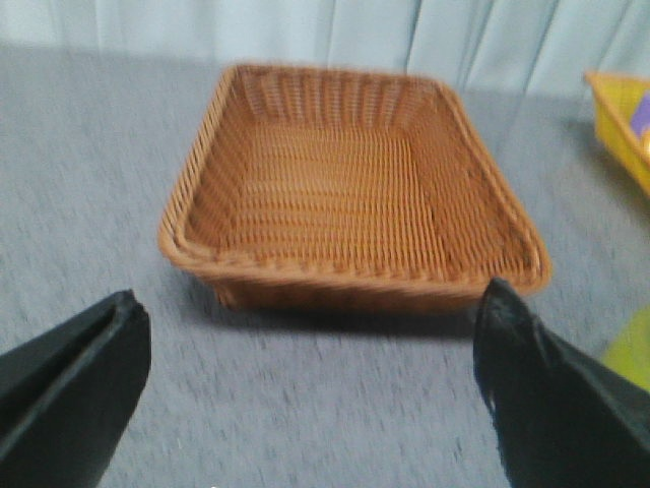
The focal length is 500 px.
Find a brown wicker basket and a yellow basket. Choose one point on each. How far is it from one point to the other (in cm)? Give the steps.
Brown wicker basket: at (346, 190), depth ~ 45.0 cm
Yellow basket: at (616, 92), depth ~ 59.1 cm
Difference in the image plane ~ 34.7 cm
Depth difference = 59.1 - 45.0 = 14.1 cm
Distance = sqrt(difference in the image plane**2 + depth difference**2) = sqrt(34.7**2 + 14.1**2) = 37.5 cm
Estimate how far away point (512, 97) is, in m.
0.726
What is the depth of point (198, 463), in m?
0.253
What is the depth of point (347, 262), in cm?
37.3
